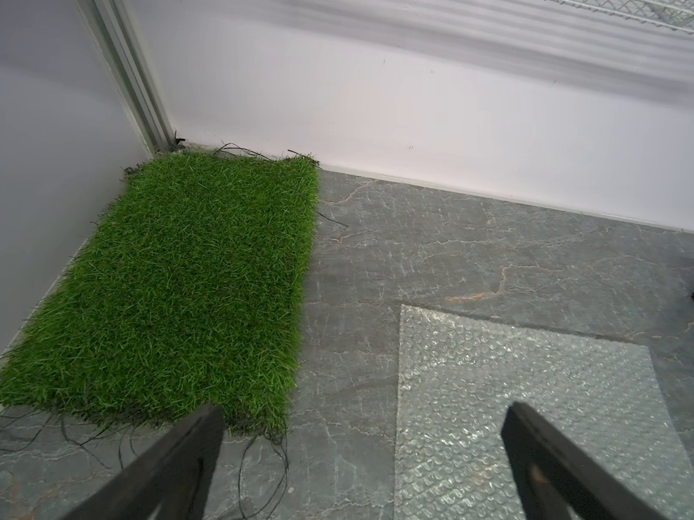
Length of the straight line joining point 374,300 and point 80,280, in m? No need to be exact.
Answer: 0.31
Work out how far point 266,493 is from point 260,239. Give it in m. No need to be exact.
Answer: 0.23
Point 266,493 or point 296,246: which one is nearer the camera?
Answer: point 266,493
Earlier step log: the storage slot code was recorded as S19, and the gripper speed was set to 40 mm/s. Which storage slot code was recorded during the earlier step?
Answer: The recorded storage slot code was S19.
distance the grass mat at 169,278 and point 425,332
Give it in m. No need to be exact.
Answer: 0.28
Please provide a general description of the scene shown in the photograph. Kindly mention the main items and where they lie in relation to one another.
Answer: A piece of green artificial grass lies on the left side of a grey floor, near the corner where two pale walls meet. A sheet of clear bubble wrap lies to its right and nearer to the camera. Two dark gripper fingers are visible at the bottom, and part of a wire rack appears at the upper right.
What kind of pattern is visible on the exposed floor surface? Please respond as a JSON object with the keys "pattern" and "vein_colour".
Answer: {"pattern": "marble-like veining", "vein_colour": "light brown"}
